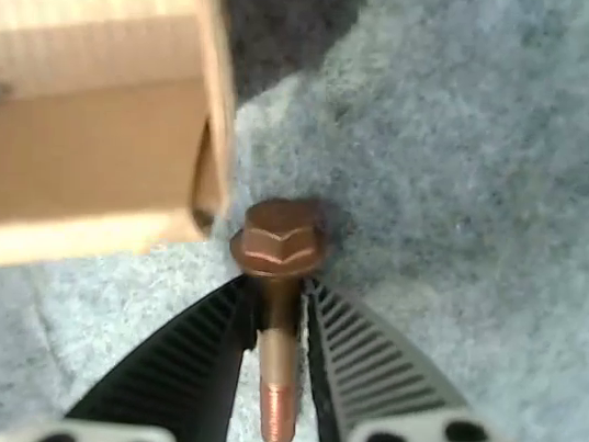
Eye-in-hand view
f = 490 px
How far are the copper-coloured hex-head bolt at (278,238) and pixel (25,364) from each other? Answer: 8.9 centimetres
Is it the case that pixel (115,49) lies farther from the camera than pixel (256,381)? Yes or no? Answer: no
Are the camera and the copper-coloured hex-head bolt at (278,238) separated by more than 30 centimetres? Yes or no? Answer: no
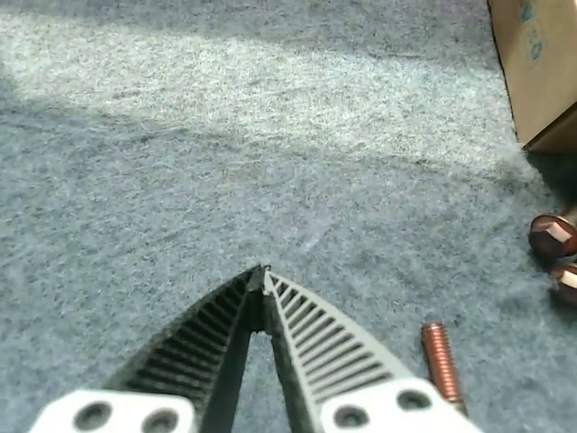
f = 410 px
How far are pixel (99,290) and the bolt heads at (552,237) from each other? Answer: 18.2 centimetres
Is it the case that the bolt heads at (552,237) lies farther from the camera than pixel (399,382)? Yes or no? Answer: yes
Are the camera and pixel (283,126) separated by more than 9 centimetres? Yes or no? Answer: yes
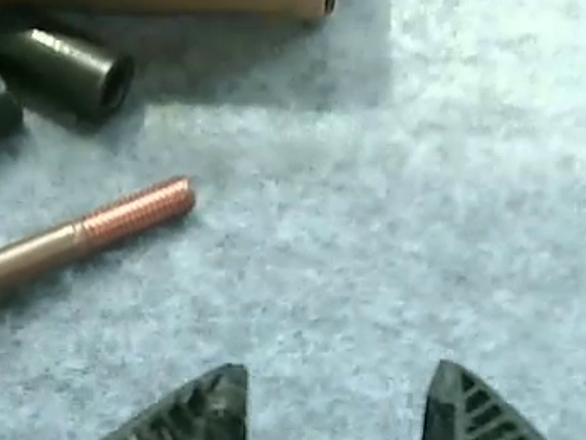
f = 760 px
How far are the bolt at (27,262) and pixel (141,51) from each other? Answer: 6.8 centimetres
Is it the case that the bolt at (27,262) lies farther from the camera than pixel (469,57)? Yes or no? Answer: no
Are the camera and pixel (269,123) separated by more than 9.1 centimetres? Yes or no? Answer: yes
